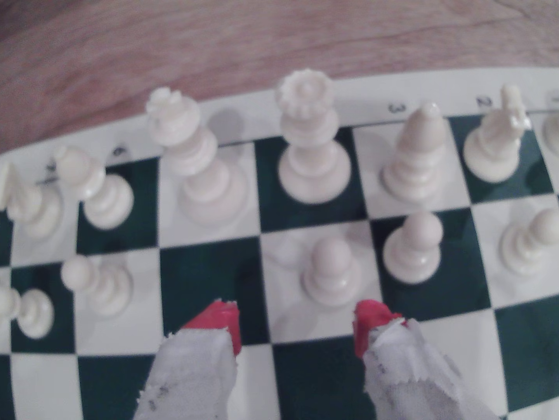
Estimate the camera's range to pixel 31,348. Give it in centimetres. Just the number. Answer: 15.5
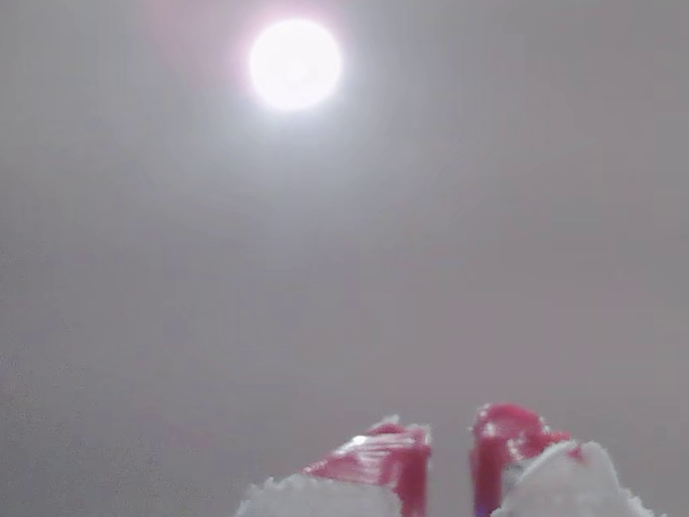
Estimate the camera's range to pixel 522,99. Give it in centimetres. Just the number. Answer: 115.8
